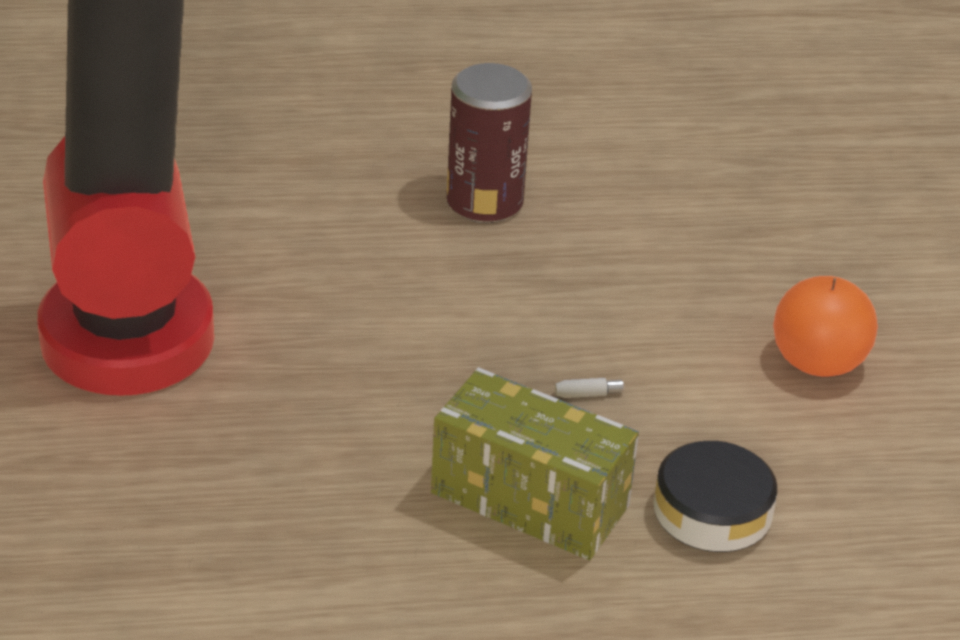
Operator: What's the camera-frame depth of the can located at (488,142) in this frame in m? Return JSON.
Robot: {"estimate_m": 1.6}
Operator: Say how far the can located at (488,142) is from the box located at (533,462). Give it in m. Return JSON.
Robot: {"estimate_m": 0.4}
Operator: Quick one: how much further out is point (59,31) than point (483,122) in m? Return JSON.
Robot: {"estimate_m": 0.3}
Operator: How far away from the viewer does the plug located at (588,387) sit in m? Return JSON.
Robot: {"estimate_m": 1.5}
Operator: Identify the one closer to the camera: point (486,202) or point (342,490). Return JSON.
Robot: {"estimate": "point (342,490)"}
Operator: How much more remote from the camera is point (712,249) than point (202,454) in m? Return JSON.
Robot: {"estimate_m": 0.2}
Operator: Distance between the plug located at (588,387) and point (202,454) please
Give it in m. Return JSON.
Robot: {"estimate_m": 0.3}
